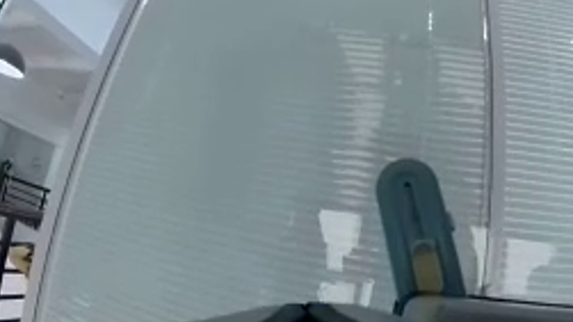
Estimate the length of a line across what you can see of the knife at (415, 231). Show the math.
Physical size ≈ 3.0 cm
Edges: (384, 238), (451, 223)
Size in pixels = √((451 − 384)² + (238 − 223)²) = 69 px
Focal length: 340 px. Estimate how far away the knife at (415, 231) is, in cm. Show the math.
Depth = focal length × physical size / size in pixels = 340 × 3.0 / 69 = 14.8 cm
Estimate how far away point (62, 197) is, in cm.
86.7
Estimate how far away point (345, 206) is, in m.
0.776
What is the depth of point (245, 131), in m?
0.868
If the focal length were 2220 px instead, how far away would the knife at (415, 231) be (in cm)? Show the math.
Depth = focal length × physical size / size in pixels = 2220 × 3.0 / 69 = 96.5 cm
